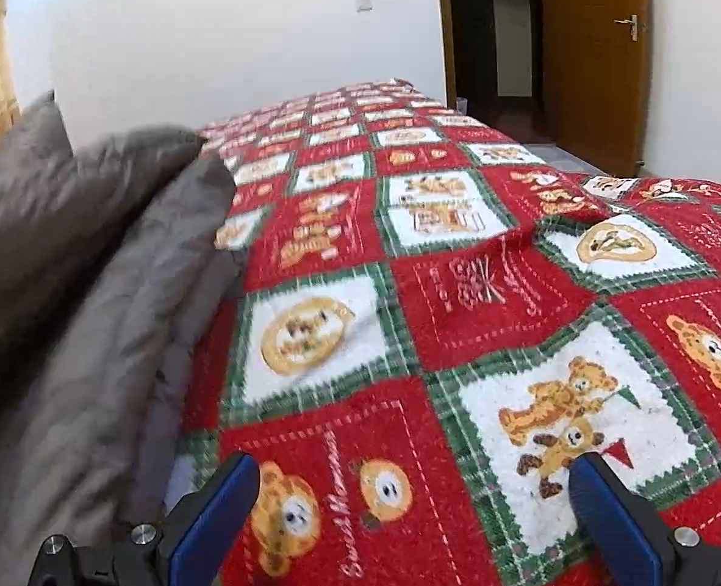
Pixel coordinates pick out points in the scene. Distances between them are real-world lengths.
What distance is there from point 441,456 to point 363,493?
3.0 cm

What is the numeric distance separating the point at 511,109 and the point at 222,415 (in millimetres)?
4091

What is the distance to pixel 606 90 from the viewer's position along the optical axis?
5.173ft

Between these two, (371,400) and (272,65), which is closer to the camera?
(371,400)

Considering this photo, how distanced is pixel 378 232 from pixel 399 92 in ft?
2.479

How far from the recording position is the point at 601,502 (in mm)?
68

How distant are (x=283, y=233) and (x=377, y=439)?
0.191 m

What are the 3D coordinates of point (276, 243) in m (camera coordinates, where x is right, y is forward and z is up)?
(-0.062, 0.268, 0.036)

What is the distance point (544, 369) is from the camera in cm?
13.6

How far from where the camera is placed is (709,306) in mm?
121

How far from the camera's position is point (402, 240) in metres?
0.237

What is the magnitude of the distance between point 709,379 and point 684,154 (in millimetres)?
1951

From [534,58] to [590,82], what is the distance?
1.938 metres

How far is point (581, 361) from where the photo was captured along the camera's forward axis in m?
0.124

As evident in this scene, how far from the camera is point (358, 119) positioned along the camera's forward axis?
584 mm

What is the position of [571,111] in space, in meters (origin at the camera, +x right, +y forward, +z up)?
(1.320, 2.000, 1.266)

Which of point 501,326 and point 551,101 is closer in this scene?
point 501,326

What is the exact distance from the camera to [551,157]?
214.9 centimetres

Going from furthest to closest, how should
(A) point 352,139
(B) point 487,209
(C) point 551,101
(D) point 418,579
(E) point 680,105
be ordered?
(C) point 551,101, (E) point 680,105, (A) point 352,139, (B) point 487,209, (D) point 418,579

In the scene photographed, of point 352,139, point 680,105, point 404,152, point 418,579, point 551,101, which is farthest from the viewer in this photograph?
point 551,101

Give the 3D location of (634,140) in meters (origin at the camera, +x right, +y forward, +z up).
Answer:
(1.409, 1.510, 0.898)

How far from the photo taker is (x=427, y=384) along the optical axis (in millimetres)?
142

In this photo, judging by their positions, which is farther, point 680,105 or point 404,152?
point 680,105
